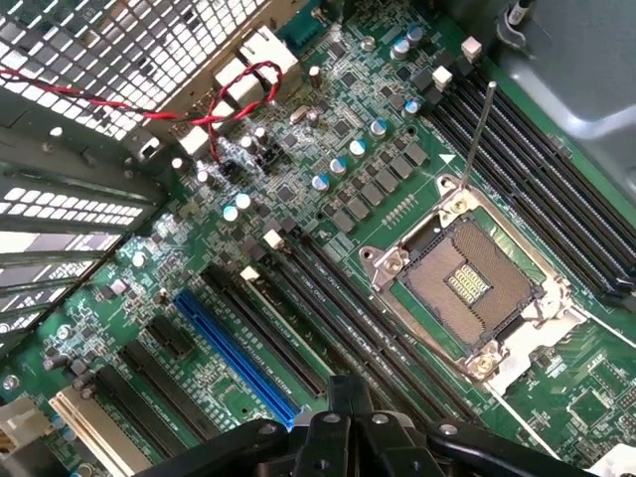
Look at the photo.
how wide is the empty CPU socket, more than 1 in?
yes

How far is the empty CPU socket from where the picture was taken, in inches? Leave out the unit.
8.2

